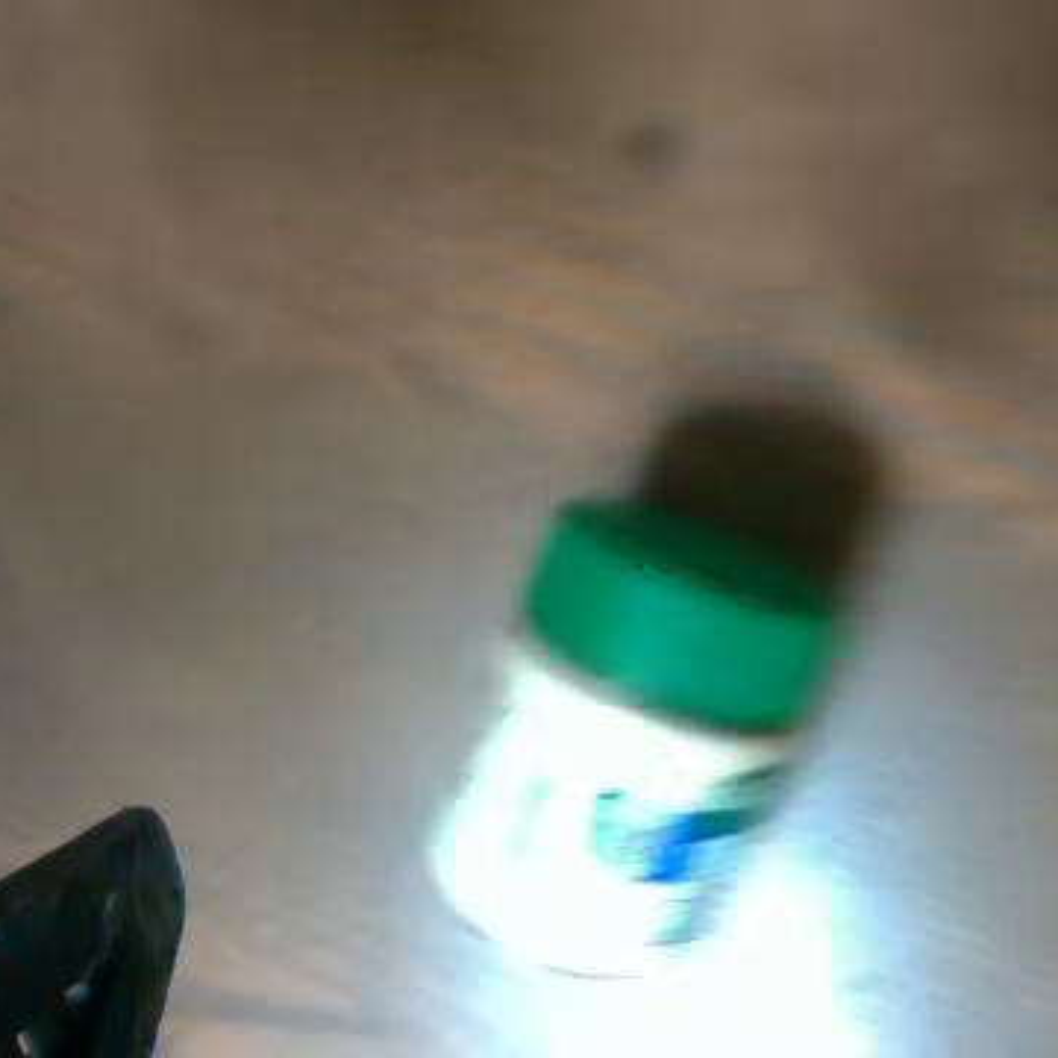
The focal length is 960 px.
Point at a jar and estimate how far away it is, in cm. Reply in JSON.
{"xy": [674, 636], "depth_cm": 18.2}
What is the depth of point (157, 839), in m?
0.09
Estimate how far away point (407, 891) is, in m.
0.28
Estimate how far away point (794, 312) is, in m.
0.23
